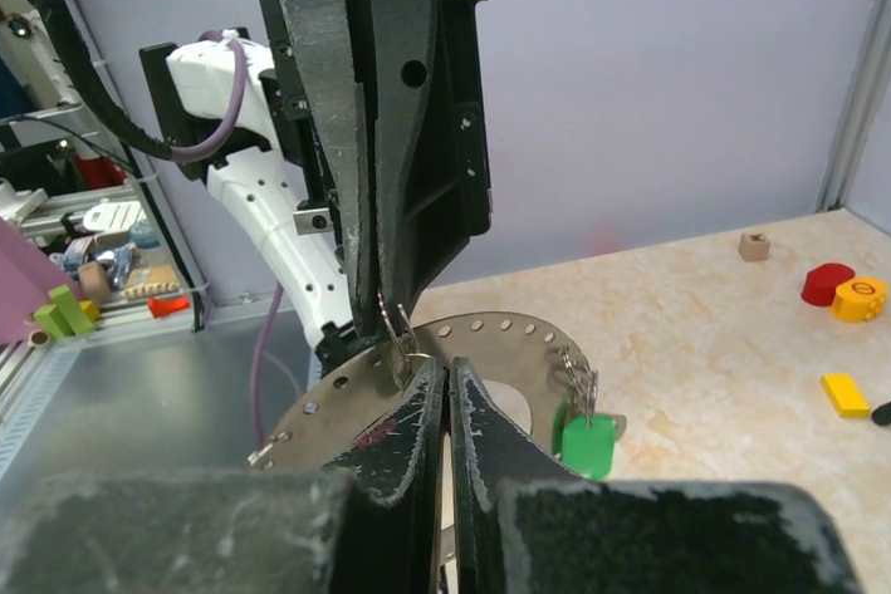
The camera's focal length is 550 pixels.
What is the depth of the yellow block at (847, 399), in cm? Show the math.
Real span ≈ 4.8 cm
Endpoints: (831, 375), (858, 417)
Span in pixels = √((858 - 831)² + (417 - 375)²) = 50 px
Distance = focal length · real span / span in pixels = 550 · 4.8 / 50 = 52.8 cm
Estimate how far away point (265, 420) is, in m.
0.626
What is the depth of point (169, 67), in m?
0.448
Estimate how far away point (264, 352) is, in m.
0.725
